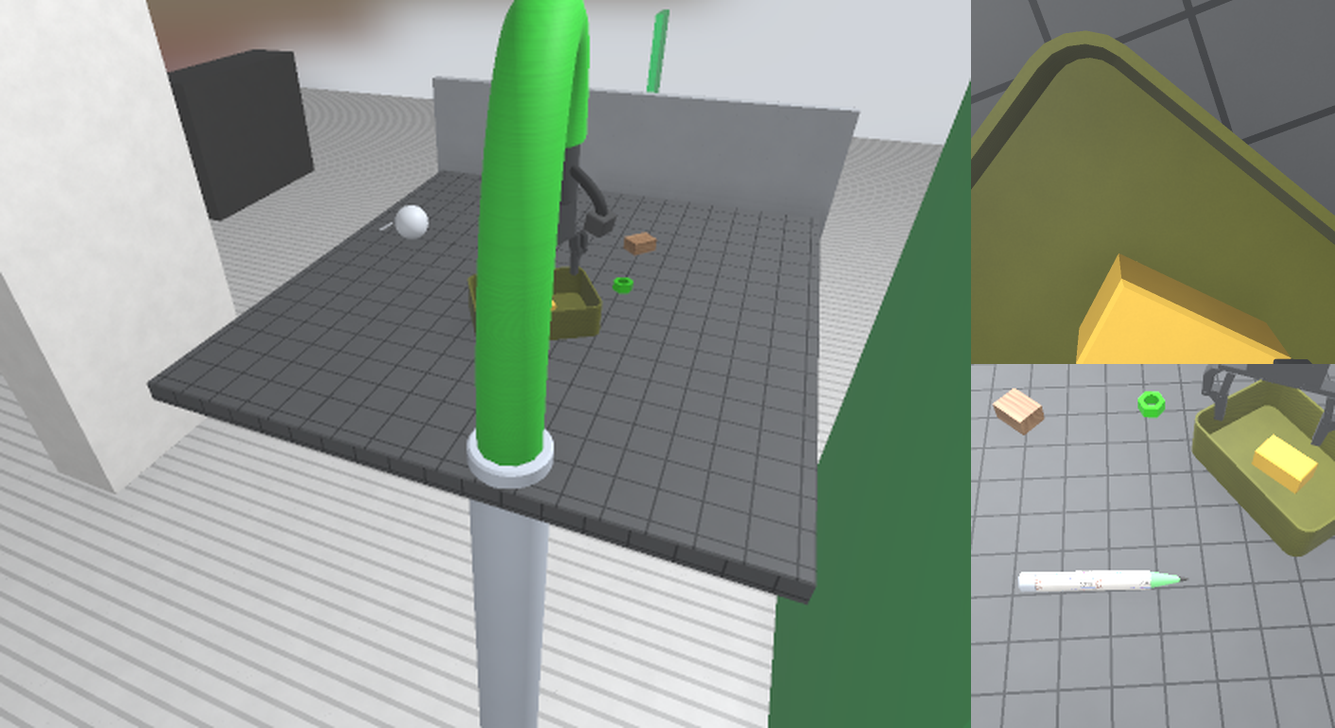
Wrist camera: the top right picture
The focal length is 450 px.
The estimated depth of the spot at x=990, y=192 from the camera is fourteen centimetres.
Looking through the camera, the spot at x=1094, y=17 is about fourteen centimetres away.
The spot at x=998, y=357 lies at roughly fifteen centimetres from the camera.
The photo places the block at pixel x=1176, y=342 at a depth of thirteen centimetres.
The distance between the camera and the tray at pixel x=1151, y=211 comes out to fifteen centimetres.
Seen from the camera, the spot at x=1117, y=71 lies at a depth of fourteen centimetres.
